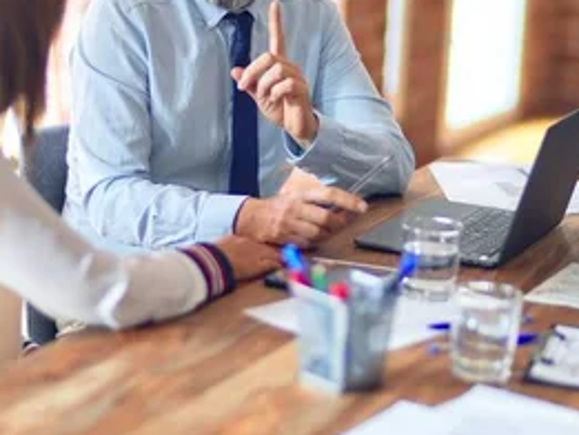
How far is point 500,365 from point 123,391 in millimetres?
444

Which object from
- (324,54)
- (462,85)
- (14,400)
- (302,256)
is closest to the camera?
(14,400)

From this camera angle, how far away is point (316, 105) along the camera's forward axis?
3.25 meters

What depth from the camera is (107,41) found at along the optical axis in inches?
115

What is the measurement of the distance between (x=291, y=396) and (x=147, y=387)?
160 millimetres

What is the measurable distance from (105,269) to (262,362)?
0.22 meters

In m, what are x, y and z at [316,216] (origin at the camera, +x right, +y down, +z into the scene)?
(0.04, 0.00, 2.56)

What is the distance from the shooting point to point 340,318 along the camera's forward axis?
1.97 meters

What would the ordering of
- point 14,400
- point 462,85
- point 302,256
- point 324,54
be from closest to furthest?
1. point 14,400
2. point 302,256
3. point 324,54
4. point 462,85

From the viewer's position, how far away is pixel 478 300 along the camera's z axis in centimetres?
207

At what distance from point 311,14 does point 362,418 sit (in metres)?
1.39

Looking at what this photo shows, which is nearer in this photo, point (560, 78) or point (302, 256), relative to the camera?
point (302, 256)

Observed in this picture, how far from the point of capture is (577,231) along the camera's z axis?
2818 mm

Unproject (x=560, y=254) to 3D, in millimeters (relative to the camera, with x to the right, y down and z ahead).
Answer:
(406, 55, 2674)

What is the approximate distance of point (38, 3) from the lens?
2039 millimetres

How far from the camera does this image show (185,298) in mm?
2239

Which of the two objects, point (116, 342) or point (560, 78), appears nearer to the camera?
point (116, 342)

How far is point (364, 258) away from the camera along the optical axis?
2.56 metres

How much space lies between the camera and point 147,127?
9.53 feet

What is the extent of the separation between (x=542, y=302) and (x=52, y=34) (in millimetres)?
775

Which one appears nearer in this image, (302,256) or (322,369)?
(322,369)

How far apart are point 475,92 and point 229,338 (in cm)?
532

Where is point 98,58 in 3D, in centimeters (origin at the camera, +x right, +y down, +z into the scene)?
(-31, -26, 289)
